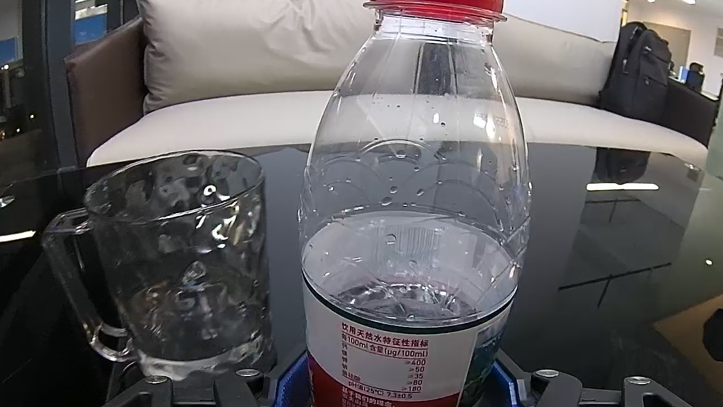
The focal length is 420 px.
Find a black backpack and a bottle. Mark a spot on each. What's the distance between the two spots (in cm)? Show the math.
Black backpack: at (636, 87), depth ~ 147.0 cm
Bottle: at (417, 202), depth ~ 8.7 cm
Difference in the image plane ~ 120.8 cm
Depth difference = 147.0 - 8.7 = 138.3 cm
Distance = sqrt(difference in the image plane**2 + depth difference**2) = sqrt(120.8**2 + 138.3**2) = 183.6 cm
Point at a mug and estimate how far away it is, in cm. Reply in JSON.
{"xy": [176, 224], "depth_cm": 13.0}
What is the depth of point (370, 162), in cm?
8.7
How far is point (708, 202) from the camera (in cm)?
51.0
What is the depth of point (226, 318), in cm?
15.9
